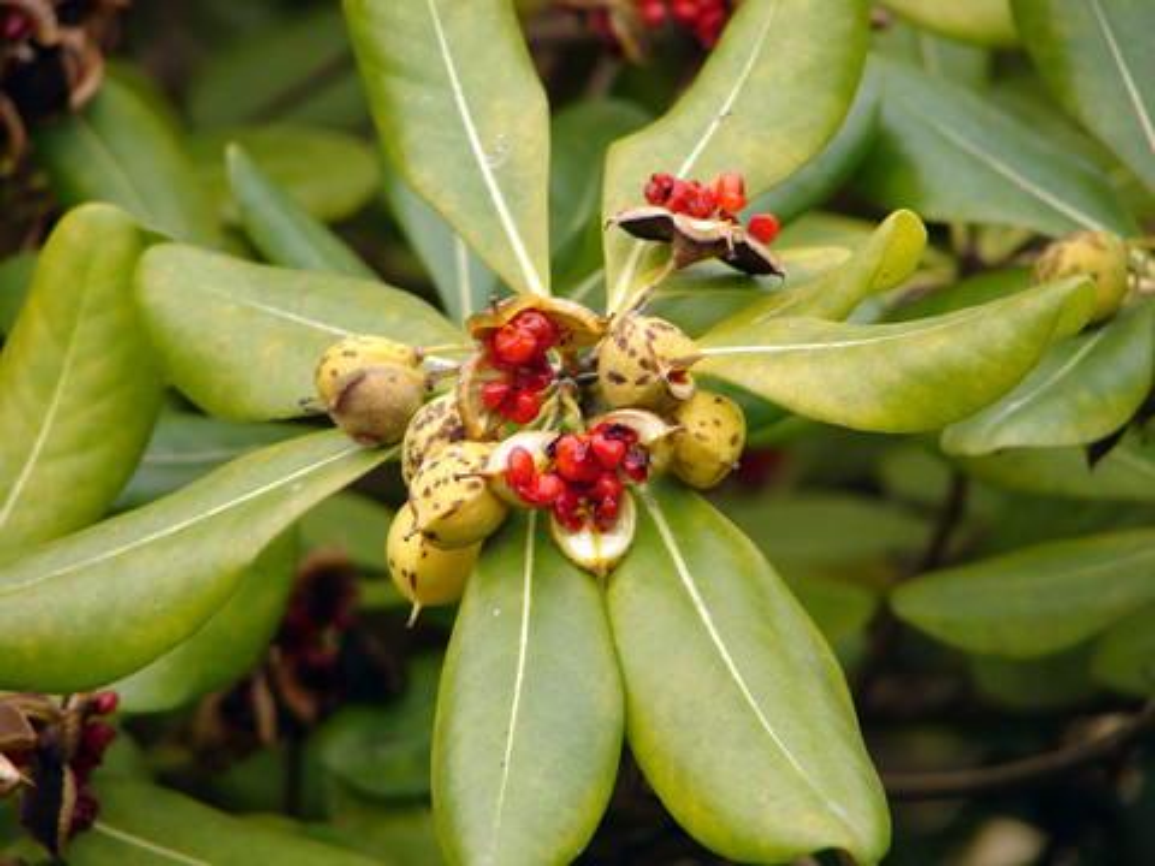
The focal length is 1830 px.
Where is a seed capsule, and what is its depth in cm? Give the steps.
Pixel: (427, 564)
Edge pixels: (391, 528), (458, 597)
Span in pixels = sqrt((458 - 391)^2 + (597 - 528)^2) = 96 px
Actual span ≈ 1.2 cm
Distance from the camera = focal length * actual span / span in pixels = 1830 * 1.2 / 96 = 22.9 cm
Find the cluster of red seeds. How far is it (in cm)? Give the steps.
Pixel: (581, 475)
Edge pixels: (516, 491), (648, 458)
Span in pixels = sqrt((648 - 516)^2 + (491 - 458)^2) = 136 px
Actual span ≈ 1.6 cm
Distance from the camera = focal length * actual span / span in pixels = 1830 * 1.6 / 136 = 21.5 cm
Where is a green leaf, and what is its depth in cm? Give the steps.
Pixel: (898, 359)
Edge pixels: (701, 374), (1086, 316)
Span in pixels = sqrt((1086 - 701)^2 + (374 - 316)^2) = 389 px
Actual span ≈ 4.3 cm
Distance from the camera = focal length * actual span / span in pixels = 1830 * 4.3 / 389 = 20.2 cm
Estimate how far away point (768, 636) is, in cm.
21.3
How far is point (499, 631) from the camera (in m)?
0.22
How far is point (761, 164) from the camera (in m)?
0.24
